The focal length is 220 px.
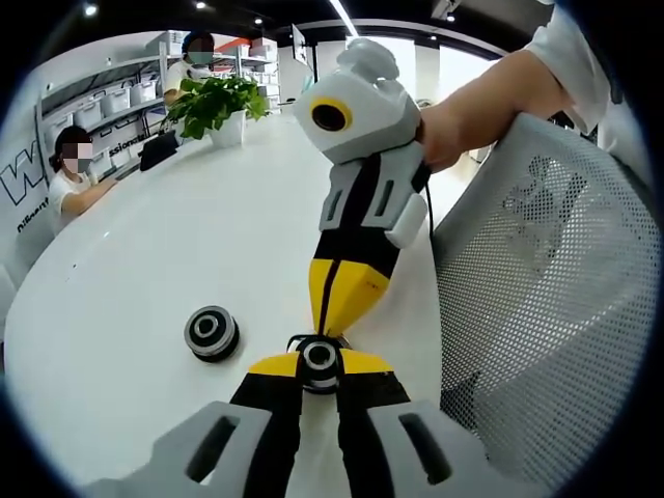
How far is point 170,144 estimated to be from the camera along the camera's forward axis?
75.4 centimetres

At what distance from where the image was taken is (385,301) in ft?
0.577

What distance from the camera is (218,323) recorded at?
5.41 inches

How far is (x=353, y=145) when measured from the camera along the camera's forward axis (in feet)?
0.464

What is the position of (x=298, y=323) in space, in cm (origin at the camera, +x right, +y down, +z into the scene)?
(-2.4, 5.3, 16.1)

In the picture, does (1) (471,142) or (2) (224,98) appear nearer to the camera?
(1) (471,142)

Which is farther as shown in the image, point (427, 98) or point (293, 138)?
point (427, 98)

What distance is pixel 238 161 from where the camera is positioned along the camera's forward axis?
0.496 meters

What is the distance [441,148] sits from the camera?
157mm

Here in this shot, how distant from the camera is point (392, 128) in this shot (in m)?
0.116

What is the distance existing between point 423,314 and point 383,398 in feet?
0.376

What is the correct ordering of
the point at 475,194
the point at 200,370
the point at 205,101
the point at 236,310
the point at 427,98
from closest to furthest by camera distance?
the point at 200,370, the point at 236,310, the point at 475,194, the point at 205,101, the point at 427,98

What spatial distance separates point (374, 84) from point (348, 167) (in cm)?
7.2

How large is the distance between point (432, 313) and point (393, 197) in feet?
0.338

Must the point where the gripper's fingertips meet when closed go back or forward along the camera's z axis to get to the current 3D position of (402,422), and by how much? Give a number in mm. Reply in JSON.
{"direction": "back", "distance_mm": 63}

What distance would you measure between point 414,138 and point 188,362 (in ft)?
0.759

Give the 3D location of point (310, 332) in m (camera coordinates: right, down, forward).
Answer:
(-0.014, 0.058, 0.155)

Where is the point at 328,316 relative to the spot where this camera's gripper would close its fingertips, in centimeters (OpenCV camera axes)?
(-0.4, -2.2, 0.9)

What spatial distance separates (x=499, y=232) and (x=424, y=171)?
112 millimetres

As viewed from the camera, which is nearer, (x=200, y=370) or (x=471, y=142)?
(x=200, y=370)

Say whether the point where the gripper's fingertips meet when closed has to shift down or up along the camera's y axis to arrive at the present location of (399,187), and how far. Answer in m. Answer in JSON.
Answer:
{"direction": "up", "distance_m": 0.098}

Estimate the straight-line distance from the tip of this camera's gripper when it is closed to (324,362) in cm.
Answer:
1.5

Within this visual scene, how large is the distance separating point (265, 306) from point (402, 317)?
0.111 metres

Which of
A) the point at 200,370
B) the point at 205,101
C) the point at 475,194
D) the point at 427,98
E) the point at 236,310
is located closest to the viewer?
the point at 200,370

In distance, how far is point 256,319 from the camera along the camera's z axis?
163 mm

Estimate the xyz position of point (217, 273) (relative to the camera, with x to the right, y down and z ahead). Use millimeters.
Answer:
(-113, 20, 201)

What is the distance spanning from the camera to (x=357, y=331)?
156 millimetres
